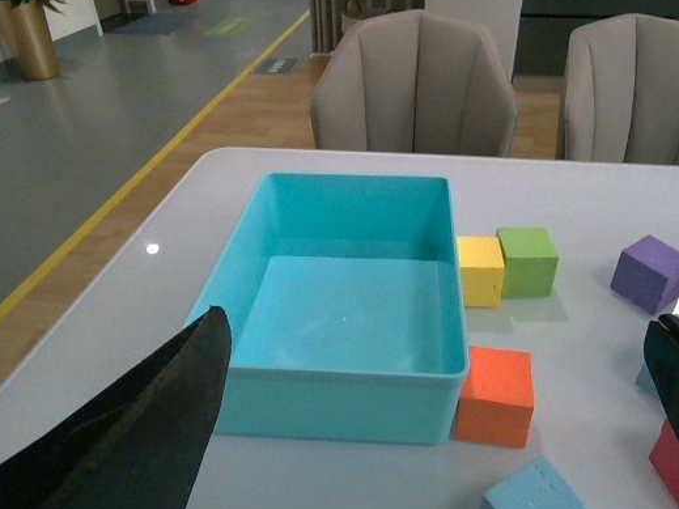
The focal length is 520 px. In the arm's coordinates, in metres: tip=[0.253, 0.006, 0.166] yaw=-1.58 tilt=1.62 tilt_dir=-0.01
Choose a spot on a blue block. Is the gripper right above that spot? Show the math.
Blue block: pixel (534, 499)
Spot straight below the gripper: below the picture
Gap right in the picture ~ 0.102 m
Gap up in the picture ~ 0.151 m
Picture right, in the arm's axes = (cos(yaw), sin(yaw)) = (cos(-1.58), sin(-1.58)) = (-0.009, -1.000)
Picture up, in the arm's axes = (-sin(yaw), cos(yaw)) = (1.000, -0.009)
Move = gap right * picture right + gap up * picture up = 0.102 * (-0.009, -1.000) + 0.151 * (1.000, -0.009) = (0.150, -0.103) m
Target = tip + move = (0.253, 0.006) + (0.150, -0.103) = (0.403, -0.097) m
Length of the move = sqrt(0.150**2 + (-0.103)**2) = 0.182 m
Lined up (within 0.02 m)? 0.182 >= 0.02, so no
